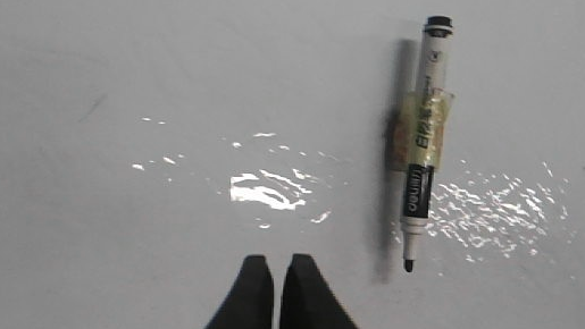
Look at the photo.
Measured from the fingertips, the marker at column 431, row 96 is 19.9 cm away.
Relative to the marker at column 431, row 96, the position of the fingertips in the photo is lower.
